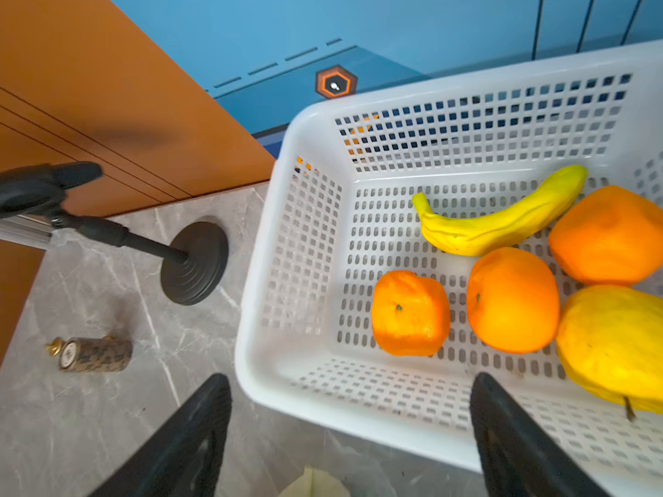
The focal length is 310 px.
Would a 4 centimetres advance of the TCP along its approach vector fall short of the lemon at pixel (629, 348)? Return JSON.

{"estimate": true}

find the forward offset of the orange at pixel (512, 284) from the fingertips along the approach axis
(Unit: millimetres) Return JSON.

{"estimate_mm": 117}

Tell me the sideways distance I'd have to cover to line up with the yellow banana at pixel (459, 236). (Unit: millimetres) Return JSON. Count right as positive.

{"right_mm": 106}

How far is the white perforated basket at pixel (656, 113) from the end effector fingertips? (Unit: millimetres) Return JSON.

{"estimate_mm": 303}

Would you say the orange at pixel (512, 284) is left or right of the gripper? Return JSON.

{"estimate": "right"}

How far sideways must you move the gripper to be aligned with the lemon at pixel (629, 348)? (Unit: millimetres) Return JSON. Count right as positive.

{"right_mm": 170}

